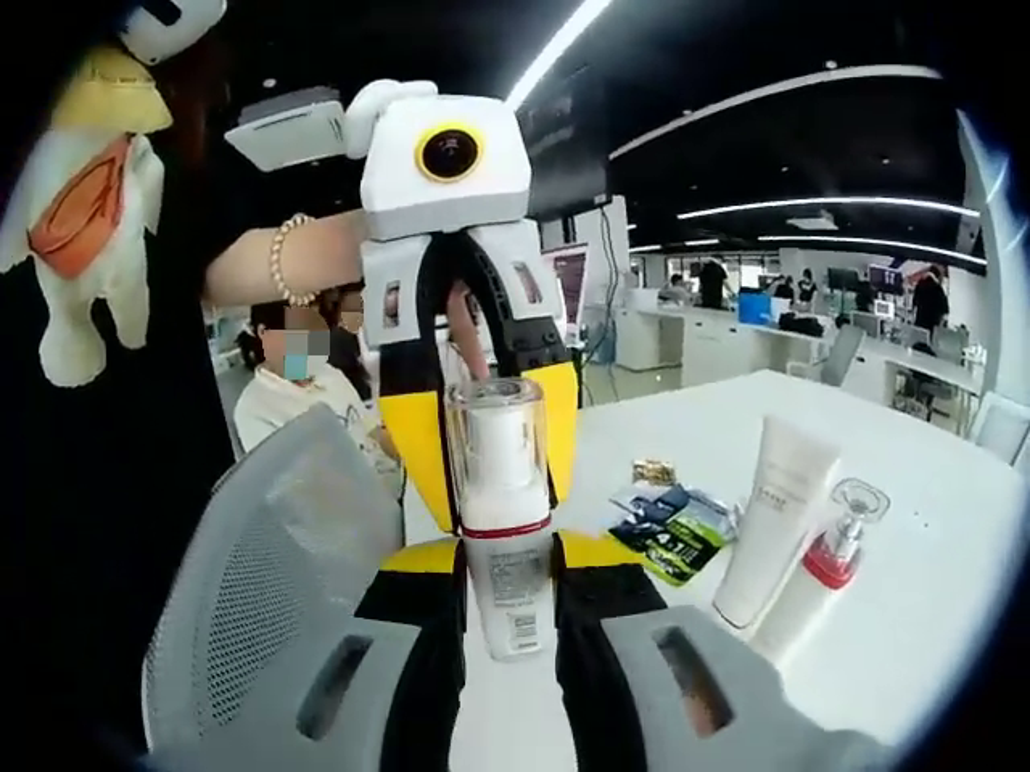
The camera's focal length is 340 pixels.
Q1. So which is further, the bottle @ [494, 417] or the white tube @ [795, 470]? Format: JSON
A1. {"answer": "white tube"}

Q2. The bottle @ [494, 417]: how wide in centimeters? Format: JSON
A2. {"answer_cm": 2.7}

Q3. What is the Euclidean distance between the white tube @ [795, 470] and the bottle @ [494, 417] in centimeters? Format: JSON
A3. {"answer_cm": 17.9}

